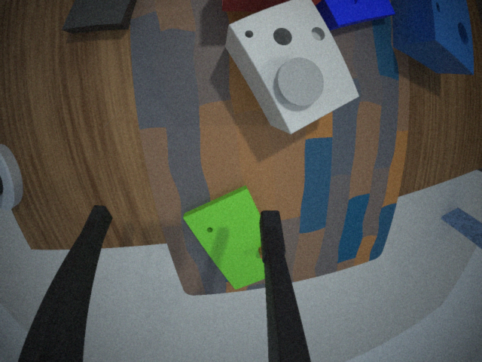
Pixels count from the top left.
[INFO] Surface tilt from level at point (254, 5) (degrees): 90
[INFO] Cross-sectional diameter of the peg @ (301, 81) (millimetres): 31
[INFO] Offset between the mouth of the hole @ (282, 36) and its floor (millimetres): 13
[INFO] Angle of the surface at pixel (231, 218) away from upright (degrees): 90
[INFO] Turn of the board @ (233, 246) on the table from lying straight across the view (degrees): 66
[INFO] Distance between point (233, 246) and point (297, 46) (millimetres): 192
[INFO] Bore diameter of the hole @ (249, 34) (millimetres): 5
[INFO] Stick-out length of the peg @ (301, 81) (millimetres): 7
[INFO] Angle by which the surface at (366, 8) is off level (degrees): 0
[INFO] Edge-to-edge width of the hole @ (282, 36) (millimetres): 12
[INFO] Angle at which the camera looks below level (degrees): 68
